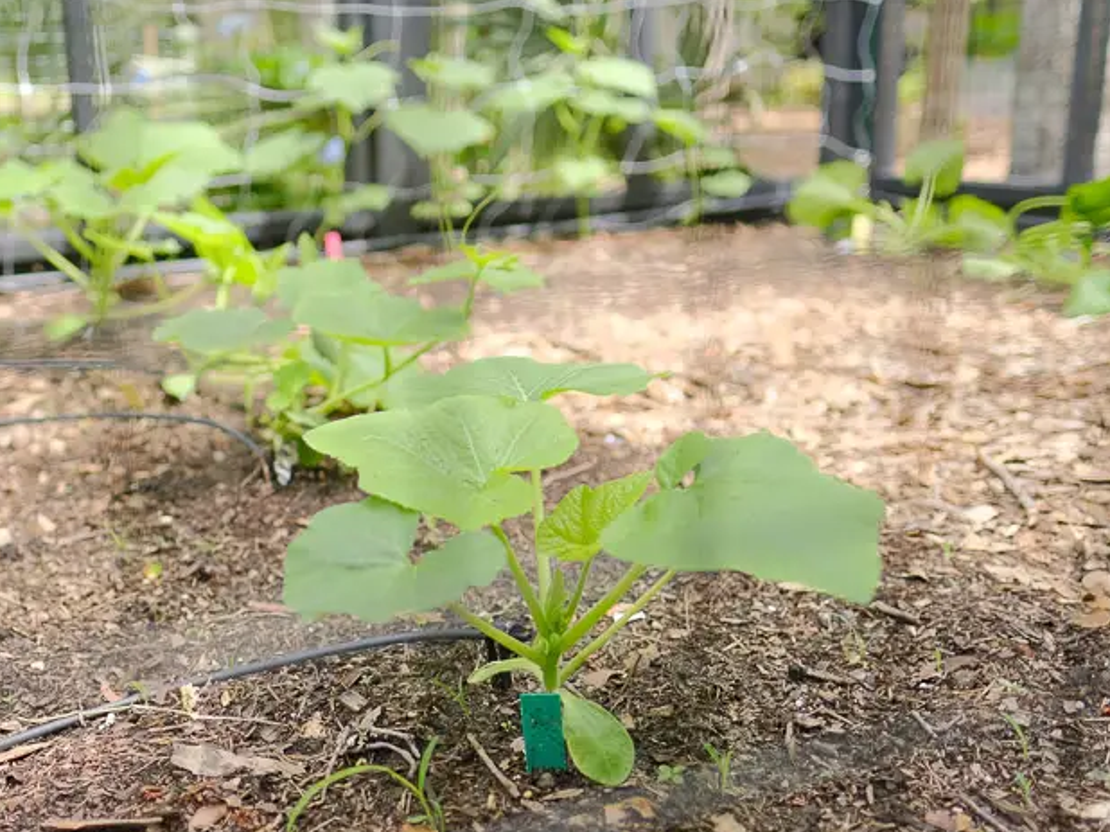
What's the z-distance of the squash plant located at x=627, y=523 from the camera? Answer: Approx. 749 mm.
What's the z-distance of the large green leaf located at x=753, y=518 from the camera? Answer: Approx. 727 mm.
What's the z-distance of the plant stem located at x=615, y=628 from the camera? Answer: Approx. 811 mm.
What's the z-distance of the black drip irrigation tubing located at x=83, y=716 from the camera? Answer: Approx. 913 mm.
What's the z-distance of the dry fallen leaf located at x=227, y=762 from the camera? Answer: Approx. 857 mm.
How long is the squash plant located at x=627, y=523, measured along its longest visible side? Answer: Approx. 273 mm.
